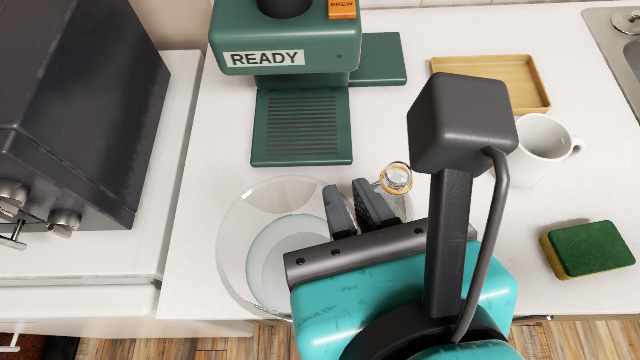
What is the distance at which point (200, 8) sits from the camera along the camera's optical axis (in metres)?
0.74

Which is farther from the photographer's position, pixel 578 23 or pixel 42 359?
pixel 42 359

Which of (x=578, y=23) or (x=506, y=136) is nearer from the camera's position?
(x=506, y=136)

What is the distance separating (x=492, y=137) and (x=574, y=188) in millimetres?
571

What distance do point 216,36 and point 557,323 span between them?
1.52m

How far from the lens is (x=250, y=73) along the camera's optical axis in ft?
1.34

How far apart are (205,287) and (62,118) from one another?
0.29 meters

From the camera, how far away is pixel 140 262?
0.57m

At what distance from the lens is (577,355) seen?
48.23 inches

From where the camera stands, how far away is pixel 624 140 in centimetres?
57.3

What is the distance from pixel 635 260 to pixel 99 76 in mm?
791

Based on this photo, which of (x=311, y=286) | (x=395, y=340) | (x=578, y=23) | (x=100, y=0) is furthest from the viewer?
(x=578, y=23)

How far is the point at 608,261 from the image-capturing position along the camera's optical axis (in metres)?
0.45

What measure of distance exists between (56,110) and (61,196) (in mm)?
113

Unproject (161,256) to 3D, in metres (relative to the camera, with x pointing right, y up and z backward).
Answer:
(-0.271, -0.131, -0.583)

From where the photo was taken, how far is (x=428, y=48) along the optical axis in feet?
2.25

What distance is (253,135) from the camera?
0.58 m

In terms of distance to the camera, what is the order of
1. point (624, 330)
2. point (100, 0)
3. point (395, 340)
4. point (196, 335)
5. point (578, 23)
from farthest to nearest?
point (624, 330) > point (196, 335) > point (578, 23) > point (100, 0) > point (395, 340)

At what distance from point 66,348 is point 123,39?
4.198 feet

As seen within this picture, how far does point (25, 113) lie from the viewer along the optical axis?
0.38 meters

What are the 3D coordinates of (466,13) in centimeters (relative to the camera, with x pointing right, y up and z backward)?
(31.2, 35.5, -72.7)

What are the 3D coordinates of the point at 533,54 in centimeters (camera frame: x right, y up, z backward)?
(41.8, 24.6, -66.7)

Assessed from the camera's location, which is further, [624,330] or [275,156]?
[624,330]
